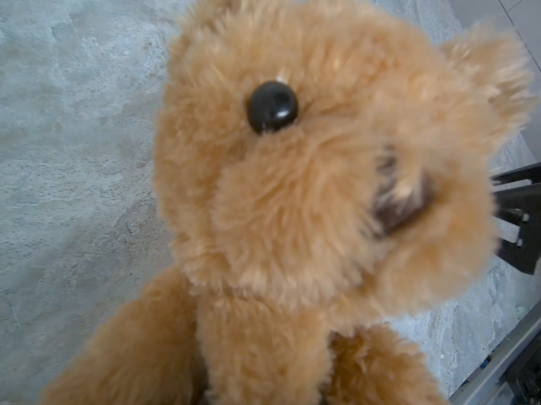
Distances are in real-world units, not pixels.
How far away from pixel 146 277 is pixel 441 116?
20.4cm

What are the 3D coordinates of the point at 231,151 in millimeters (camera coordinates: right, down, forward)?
(-11, -13, 66)

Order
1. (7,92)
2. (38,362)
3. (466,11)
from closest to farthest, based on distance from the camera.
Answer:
(38,362) → (7,92) → (466,11)

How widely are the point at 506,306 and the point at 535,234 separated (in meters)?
0.214

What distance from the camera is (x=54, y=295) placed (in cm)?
15.9

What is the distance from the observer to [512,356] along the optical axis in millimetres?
305

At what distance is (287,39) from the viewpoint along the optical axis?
0.215 feet

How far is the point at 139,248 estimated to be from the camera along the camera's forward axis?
0.617 feet

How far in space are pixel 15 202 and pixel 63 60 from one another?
12.8 centimetres

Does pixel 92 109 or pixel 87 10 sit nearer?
pixel 92 109

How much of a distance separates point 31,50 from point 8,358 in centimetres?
23.2

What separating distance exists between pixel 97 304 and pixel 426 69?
225 mm

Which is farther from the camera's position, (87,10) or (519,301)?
(519,301)

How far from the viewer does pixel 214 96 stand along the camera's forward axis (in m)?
0.068

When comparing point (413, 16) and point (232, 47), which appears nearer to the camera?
point (232, 47)

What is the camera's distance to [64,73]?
0.207m

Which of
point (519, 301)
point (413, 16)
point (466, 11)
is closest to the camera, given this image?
point (519, 301)

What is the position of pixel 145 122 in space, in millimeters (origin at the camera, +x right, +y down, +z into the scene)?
(-120, -70, 221)

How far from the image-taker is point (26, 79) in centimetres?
19.5

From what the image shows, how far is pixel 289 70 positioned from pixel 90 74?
0.242 meters

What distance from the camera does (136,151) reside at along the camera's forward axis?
210mm

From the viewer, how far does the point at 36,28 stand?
211 mm

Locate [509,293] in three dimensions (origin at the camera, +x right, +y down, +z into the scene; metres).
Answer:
(0.343, 0.122, 0.342)
